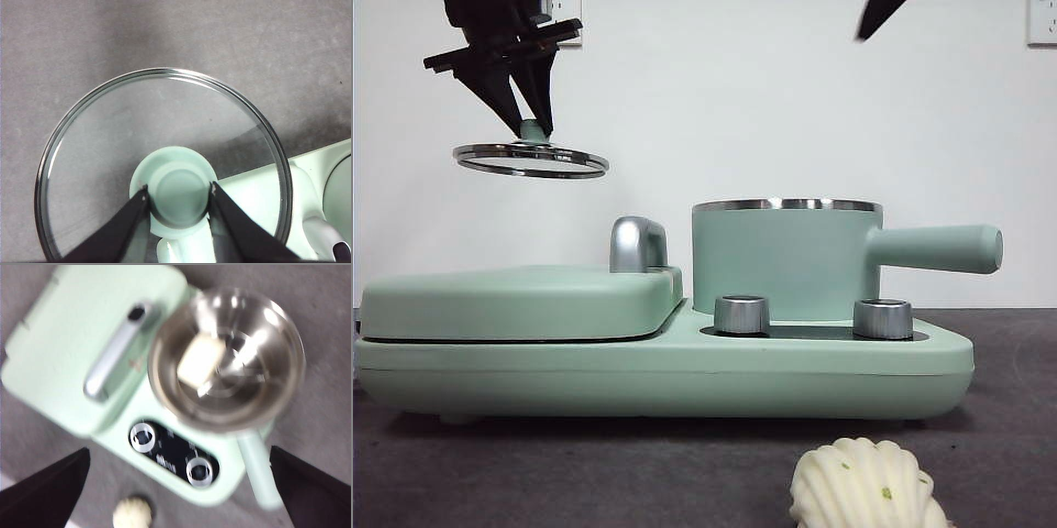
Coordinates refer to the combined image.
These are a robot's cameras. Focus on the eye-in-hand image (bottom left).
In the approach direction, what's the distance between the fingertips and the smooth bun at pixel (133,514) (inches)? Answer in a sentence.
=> Along the gripper's pointing direction, the smooth bun at pixel (133,514) lies ahead of the fingertips by 6.5 inches.
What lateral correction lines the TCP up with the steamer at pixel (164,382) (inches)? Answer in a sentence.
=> The left/right gap between the gripper fingers and the steamer at pixel (164,382) measures 0.7 inches left.
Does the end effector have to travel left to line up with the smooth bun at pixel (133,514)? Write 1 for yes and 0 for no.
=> 1
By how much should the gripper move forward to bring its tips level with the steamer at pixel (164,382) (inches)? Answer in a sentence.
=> The gripper's remaining advance to be level with the steamer at pixel (164,382) is 5.6 inches.
